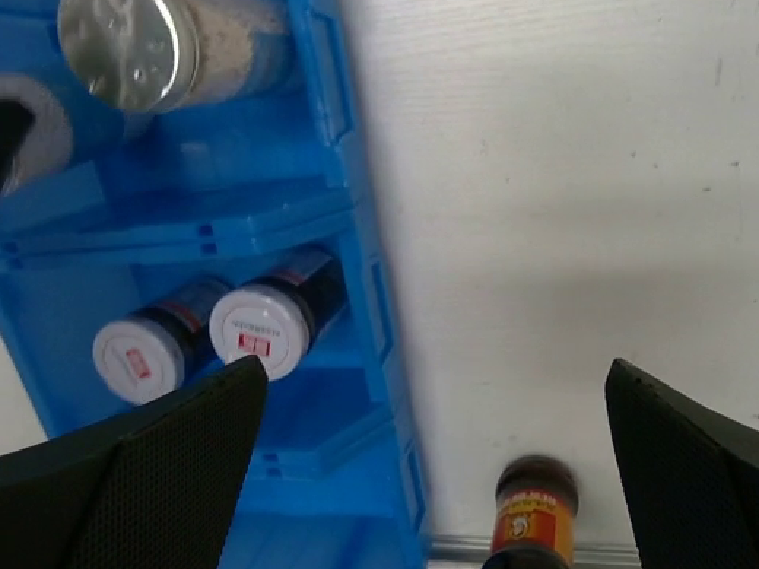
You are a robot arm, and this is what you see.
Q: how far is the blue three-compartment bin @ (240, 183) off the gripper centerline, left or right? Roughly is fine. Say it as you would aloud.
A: Left sixteen centimetres.
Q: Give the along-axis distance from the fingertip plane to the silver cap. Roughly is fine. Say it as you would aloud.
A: Fifteen centimetres.
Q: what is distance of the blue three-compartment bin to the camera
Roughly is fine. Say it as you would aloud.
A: Forty-two centimetres.
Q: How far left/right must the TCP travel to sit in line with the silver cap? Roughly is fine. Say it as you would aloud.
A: Left thirteen centimetres.
